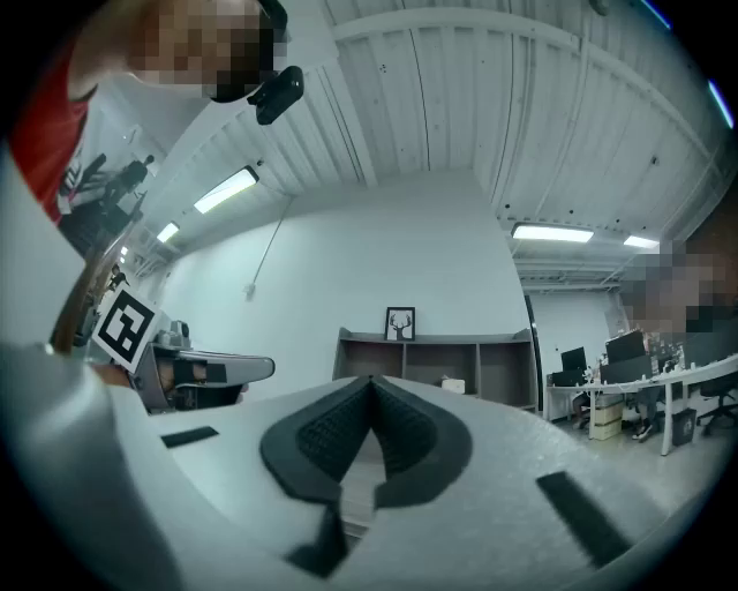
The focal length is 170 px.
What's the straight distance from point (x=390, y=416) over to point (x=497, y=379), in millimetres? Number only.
888
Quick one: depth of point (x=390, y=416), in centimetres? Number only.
8.6
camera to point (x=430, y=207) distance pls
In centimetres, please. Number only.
124.7
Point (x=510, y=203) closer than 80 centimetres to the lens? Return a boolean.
False
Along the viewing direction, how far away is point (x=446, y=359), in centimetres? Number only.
77.1
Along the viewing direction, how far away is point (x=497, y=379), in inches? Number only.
26.0
